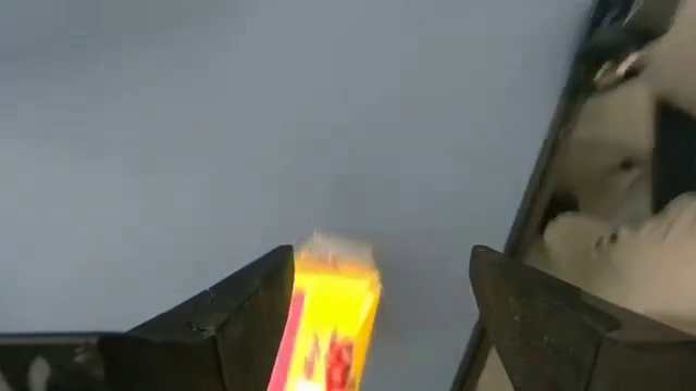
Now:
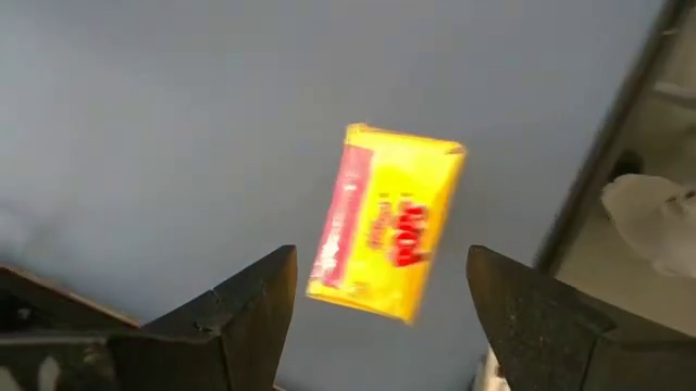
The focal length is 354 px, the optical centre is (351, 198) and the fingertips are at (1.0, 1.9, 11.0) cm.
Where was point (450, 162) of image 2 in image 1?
[369, 300]
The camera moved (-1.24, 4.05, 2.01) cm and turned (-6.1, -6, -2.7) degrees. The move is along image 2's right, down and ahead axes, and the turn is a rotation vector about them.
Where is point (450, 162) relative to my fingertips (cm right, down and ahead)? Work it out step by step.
Same point in image 1: (369, 300)
Lens distortion: small
Corrected for the turn = (369, 300) rotated by (6.1, 6, 2.7) degrees = (402, 263)
Shift in y = 263 − 162 = 101 px
Pixels from centre = 263 − 198 = 65 px
Depth = (focal length × move down − pixels from centre × move ahead) ÷ shift = (354 × 4.05 − 65 × 2.01) ÷ 101 = (1433.7 − 130.65) ÷ 101 = 1303.05 ÷ 101 = 12.9 cm
Right of the camera = (x − centre x) × depth ÷ focal length = (450 − 351) × 12.9 ÷ 354 = 3.6 cm
Down from the camera = (y − centre y) × depth ÷ focal length = (162 − 198) × 12.9 ÷ 354 = -1.3 cm
Offset = (right, down, depth) − fingertips = (3.6, -1.3, 12.9) − (1.0, 1.9, 11.0) = (2.6, -3.2, 1.9) cm
If I closed now, would that point be between the fingertips? no
